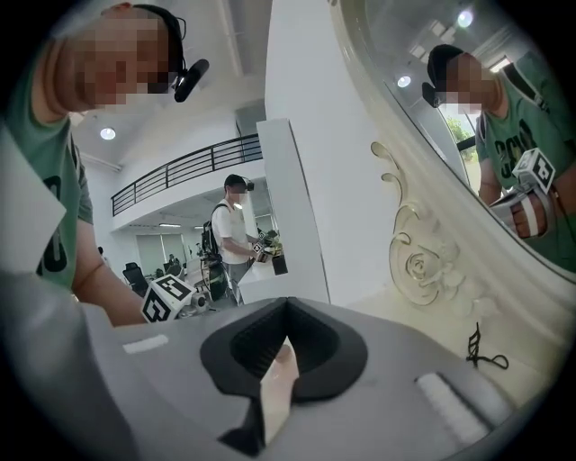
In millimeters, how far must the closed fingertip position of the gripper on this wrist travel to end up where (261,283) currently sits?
857

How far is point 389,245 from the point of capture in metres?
0.261

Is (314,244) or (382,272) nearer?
(382,272)

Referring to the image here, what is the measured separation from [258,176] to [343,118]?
303.5 centimetres

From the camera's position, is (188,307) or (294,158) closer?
(188,307)

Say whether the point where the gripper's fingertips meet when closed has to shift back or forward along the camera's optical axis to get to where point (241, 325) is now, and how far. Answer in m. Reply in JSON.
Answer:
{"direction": "back", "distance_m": 0.039}

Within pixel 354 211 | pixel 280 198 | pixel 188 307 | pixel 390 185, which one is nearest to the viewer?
pixel 188 307

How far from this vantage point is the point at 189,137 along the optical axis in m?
3.042

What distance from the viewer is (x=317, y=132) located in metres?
0.496

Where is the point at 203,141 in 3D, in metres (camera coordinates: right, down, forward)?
(-2.405, -2.542, 3.086)

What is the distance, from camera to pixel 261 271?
108.6 cm

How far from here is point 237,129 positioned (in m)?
3.196

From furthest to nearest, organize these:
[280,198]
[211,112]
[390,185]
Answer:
[211,112]
[280,198]
[390,185]

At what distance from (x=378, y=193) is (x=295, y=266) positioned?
72.8 centimetres

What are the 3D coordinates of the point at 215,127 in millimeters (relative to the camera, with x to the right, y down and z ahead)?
(-2124, -3023, 3109)

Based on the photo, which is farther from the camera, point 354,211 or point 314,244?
point 314,244

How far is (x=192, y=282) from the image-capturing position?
221.2cm

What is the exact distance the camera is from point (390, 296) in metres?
0.255

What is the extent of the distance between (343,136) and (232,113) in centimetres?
464.7

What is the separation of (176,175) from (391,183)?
459.4 cm

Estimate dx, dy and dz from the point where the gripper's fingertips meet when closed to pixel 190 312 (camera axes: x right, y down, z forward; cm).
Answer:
(-15.1, 7.8, 6.4)

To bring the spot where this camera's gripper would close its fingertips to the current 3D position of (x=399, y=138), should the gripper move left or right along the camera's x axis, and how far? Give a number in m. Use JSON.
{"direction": "right", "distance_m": 0.170}

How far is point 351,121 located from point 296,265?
0.812 m

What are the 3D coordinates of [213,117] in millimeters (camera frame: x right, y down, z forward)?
(-2262, -3442, 3091)

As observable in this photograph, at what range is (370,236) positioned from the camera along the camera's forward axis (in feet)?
1.095

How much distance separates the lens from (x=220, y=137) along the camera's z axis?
3129 millimetres

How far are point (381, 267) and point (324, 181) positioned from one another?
423 mm
